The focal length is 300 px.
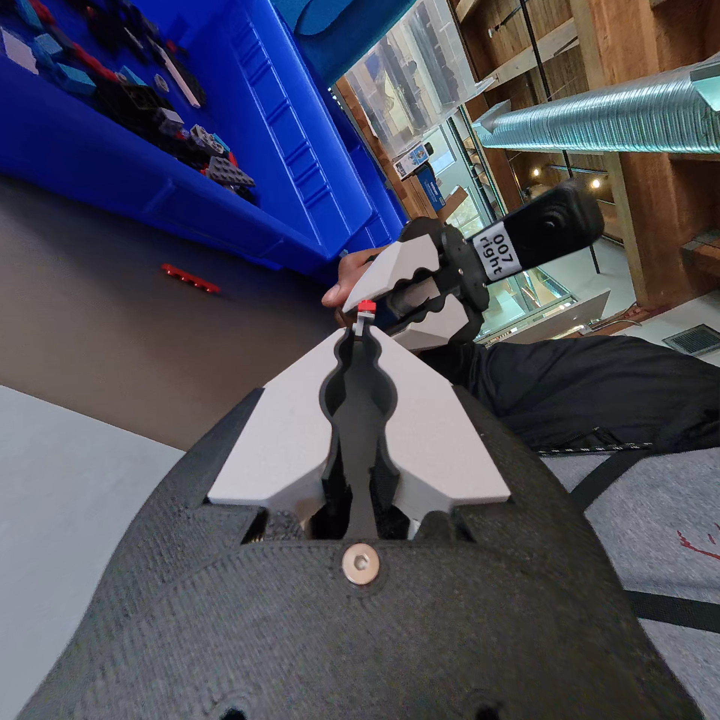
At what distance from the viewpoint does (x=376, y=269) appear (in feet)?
0.55

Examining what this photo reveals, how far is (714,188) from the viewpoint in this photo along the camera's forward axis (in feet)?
9.74

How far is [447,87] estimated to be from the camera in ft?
4.38

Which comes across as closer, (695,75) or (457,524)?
(457,524)

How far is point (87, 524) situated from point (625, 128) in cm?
356.4

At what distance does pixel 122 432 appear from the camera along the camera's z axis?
117 millimetres

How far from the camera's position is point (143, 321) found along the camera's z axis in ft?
0.48

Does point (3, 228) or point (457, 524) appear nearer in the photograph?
point (457, 524)

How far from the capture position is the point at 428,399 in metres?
0.09

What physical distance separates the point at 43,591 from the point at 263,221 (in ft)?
0.60

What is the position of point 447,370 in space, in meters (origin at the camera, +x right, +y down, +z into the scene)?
(0.128, 0.016, 0.441)

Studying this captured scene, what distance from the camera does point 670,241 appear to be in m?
3.30

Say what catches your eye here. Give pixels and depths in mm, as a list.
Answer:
- grey plate (359, 329): 138 mm

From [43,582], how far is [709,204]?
16.437 feet

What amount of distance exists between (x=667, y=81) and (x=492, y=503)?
125.75 inches

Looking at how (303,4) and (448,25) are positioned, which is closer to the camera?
(303,4)

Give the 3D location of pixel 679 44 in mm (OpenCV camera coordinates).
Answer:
(2646, -2618, 2503)

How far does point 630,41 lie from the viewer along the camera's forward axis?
252.2 centimetres
